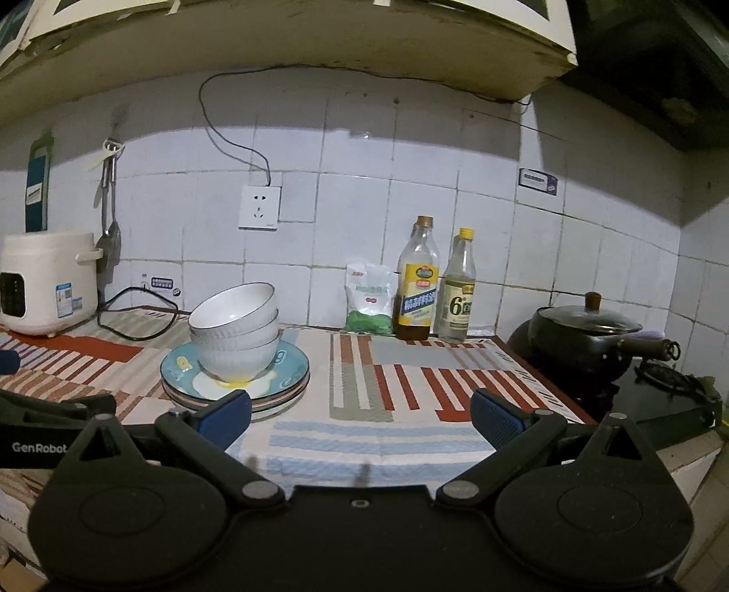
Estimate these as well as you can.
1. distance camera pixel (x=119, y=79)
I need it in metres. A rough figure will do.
Around 0.51 metres.
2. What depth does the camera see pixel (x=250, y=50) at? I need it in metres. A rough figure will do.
I'd estimate 0.50 metres.
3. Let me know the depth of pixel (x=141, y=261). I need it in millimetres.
690 millimetres, roughly.
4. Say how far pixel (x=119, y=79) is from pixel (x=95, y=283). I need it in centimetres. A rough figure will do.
They're about 51 centimetres apart.
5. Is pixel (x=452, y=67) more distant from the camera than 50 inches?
No
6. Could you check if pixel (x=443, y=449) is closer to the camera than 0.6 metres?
Yes
